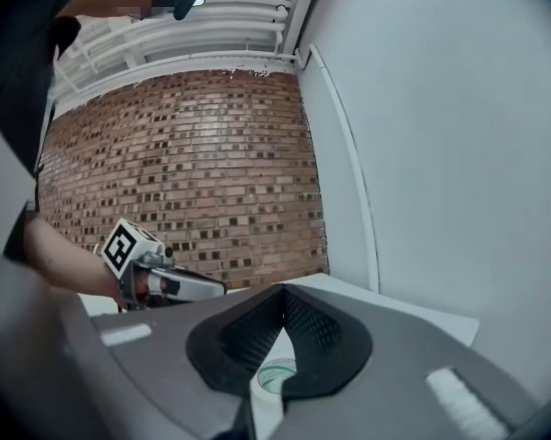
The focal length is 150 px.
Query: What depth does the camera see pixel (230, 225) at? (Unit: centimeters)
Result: 85.3
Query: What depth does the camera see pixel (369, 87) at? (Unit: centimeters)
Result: 42.1
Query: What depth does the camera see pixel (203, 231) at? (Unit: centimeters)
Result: 82.4
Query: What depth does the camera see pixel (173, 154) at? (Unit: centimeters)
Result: 82.6
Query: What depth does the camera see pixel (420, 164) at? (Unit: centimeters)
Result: 32.0
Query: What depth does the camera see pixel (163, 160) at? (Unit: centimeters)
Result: 81.1
